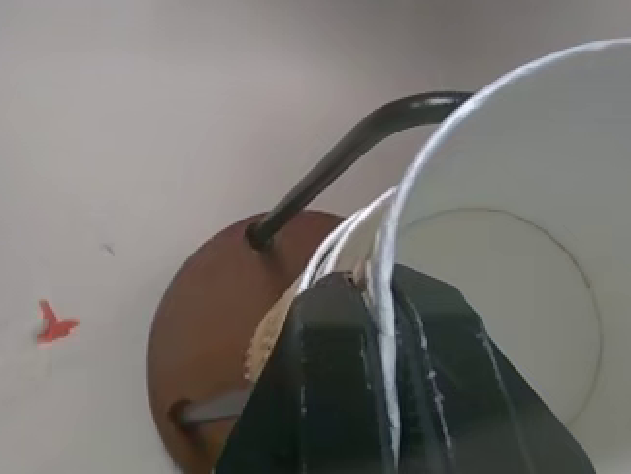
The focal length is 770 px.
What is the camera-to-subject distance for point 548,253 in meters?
0.148

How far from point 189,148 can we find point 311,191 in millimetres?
72

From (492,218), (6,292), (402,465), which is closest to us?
(402,465)

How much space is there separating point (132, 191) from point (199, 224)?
0.082 feet

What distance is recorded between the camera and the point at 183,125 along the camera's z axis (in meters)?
0.270

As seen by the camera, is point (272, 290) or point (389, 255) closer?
point (389, 255)

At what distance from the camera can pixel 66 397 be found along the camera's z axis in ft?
0.774

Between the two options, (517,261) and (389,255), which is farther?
(517,261)

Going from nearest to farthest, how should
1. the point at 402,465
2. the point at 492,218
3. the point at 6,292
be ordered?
the point at 402,465 → the point at 492,218 → the point at 6,292

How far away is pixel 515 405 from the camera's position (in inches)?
2.68

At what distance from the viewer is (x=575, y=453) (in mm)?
66

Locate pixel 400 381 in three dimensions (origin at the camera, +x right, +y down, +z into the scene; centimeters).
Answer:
(0.8, 1.3, 7.2)

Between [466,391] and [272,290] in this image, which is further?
[272,290]

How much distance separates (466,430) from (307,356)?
15 mm

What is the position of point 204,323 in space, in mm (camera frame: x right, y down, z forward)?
(-37, 29, 254)

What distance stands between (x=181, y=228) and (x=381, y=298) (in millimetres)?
190

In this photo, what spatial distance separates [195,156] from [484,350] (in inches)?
8.19

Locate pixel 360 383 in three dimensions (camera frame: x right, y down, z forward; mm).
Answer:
(4, 13, 68)

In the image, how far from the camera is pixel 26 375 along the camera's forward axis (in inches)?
9.16

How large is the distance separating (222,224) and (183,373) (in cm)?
5.3

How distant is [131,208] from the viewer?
256 millimetres

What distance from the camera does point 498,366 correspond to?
2.82 inches

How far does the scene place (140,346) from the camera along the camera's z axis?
0.813 feet
